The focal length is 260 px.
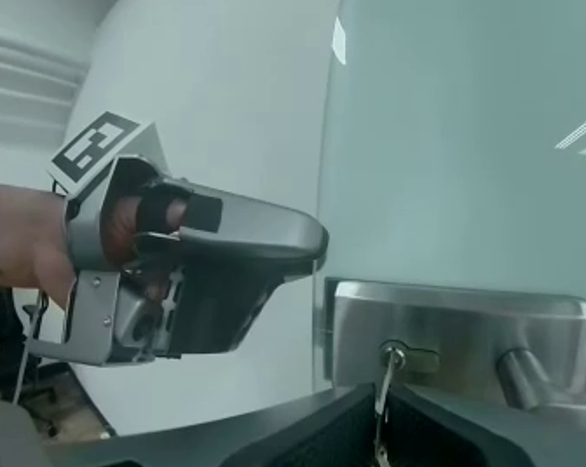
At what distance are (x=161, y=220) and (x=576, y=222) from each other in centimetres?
22.6

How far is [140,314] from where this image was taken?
0.130 meters

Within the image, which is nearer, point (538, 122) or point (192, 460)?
point (192, 460)

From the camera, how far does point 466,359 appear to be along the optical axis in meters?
0.110

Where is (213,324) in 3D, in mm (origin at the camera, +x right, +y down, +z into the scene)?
(-45, 49, 143)

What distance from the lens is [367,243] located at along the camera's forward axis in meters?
0.159

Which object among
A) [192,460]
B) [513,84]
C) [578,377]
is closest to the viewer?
[192,460]

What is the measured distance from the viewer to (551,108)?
0.099 metres

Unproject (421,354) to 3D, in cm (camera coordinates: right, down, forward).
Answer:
(6.6, 6.7, 12.2)

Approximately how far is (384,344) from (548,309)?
0.096 metres

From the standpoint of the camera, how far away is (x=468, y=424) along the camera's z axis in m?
0.051

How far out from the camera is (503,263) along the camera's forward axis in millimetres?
116

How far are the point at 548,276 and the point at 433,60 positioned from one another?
15.6 centimetres

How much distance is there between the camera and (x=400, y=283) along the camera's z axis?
5.74 inches

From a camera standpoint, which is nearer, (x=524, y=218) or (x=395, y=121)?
(x=524, y=218)

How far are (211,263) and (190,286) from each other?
0.017m

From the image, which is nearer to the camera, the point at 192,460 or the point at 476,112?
the point at 192,460

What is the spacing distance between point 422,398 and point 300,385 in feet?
0.441

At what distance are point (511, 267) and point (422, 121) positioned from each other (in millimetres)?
105

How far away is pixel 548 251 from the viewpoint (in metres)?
0.101

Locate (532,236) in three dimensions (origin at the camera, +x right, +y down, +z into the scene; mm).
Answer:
(132, -1, 107)

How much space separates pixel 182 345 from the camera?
0.469 feet

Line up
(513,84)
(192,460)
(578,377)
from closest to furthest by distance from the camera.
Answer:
(192,460) < (578,377) < (513,84)
